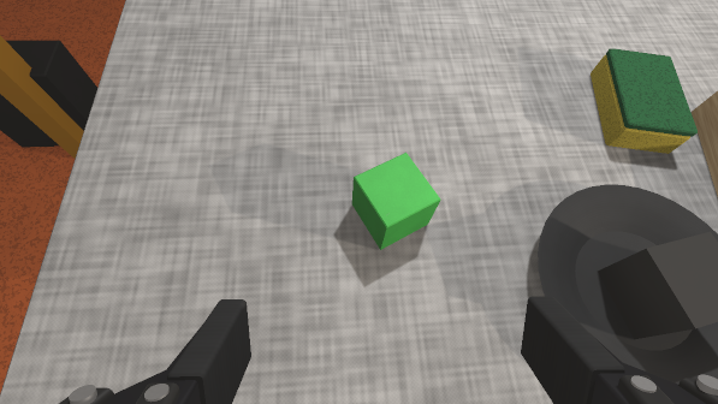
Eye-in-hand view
Distance of the plate seen at column 613, row 236 from the lens (m)? Number only. -> 0.277
Is it the case that the sponge seen at column 641, row 101 is closer to the camera than the cube seen at column 393, row 200? -> no
distance from camera to the surface at column 380, row 331 (m)? Number only. -> 0.243
what depth is the surface at column 25, row 326 at
Answer in m. Number only. -> 0.235
Let me know the depth of the surface at column 717, row 52. Answer in m. Number only. -> 0.384
Is the surface at column 272, row 141 in excess of 0.4 m from the lens? -> no
